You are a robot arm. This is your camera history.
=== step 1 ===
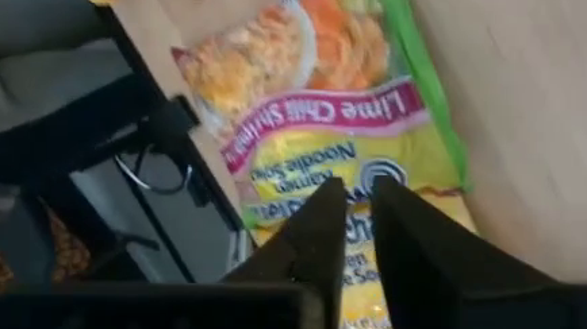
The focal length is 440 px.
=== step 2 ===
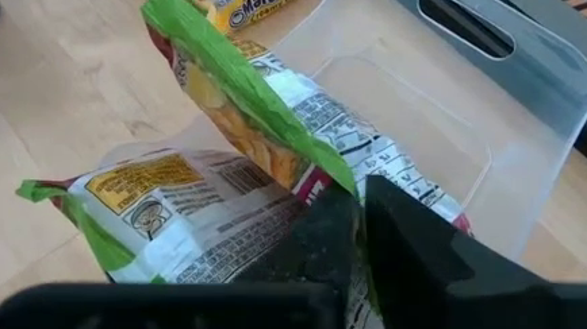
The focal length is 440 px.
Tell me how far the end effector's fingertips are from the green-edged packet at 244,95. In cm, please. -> around 3.9 cm
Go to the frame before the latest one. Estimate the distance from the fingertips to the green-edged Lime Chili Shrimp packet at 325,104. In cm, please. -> around 8.2 cm
